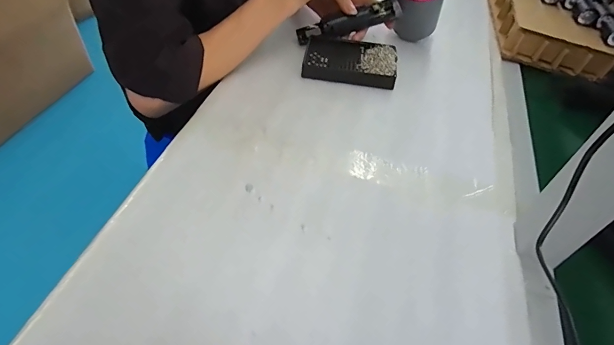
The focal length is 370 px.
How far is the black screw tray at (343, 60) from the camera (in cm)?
58.1
